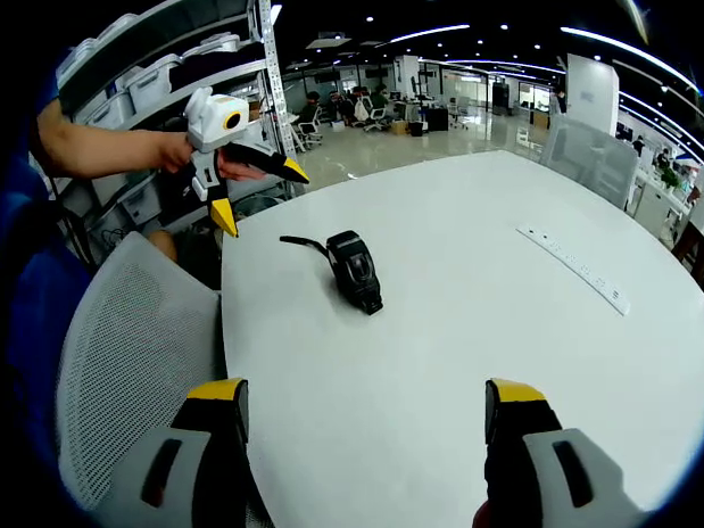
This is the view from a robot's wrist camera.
- how much further back is the spot at pixel (365, 130) compared to the spot at pixel (506, 307)
(A) 60.8 inches (B) 85.9 inches (C) 121.4 inches (D) 171.5 inches
- D
- Please report the distance between the lens and the spot at pixel (295, 299).
(A) 7.8 inches (B) 2.3 inches (C) 4.3 inches (D) 14.1 inches
- D
- What distance separates the spot at pixel (406, 407) from the camera?
(A) 8.5 inches (B) 5.5 inches
- A
- Looking at this photo, would you say the spot at pixel (301, 154) is nearer to the camera than the spot at pixel (226, 122)?
(A) No (B) Yes
- A
- Give me the depth of the spot at pixel (419, 217).
(A) 26.8 inches (B) 13.3 inches (C) 18.9 inches
- C
